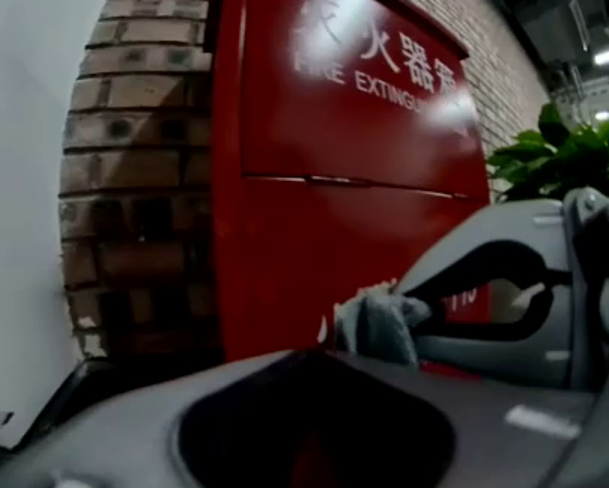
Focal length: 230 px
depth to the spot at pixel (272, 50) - 12.2 cm.
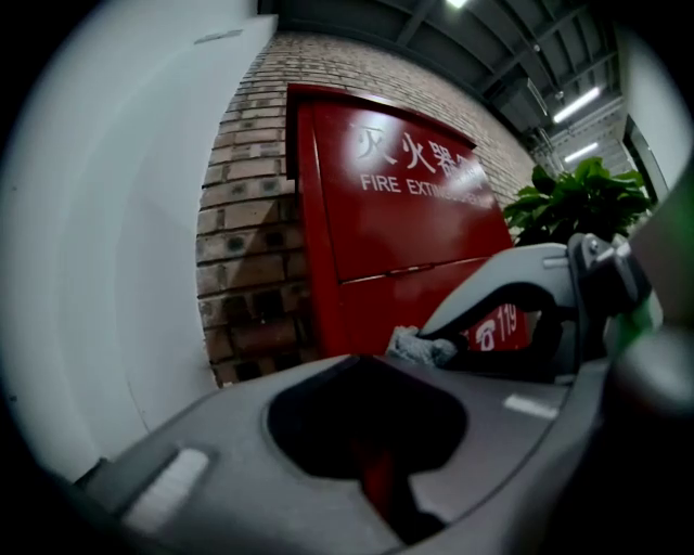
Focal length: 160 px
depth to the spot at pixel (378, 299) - 12.1 cm.
